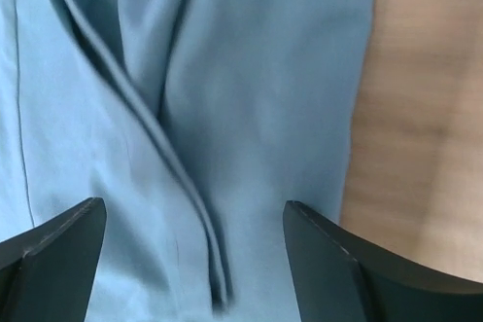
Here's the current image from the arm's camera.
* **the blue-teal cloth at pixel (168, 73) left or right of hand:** left
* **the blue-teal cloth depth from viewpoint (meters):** 0.162
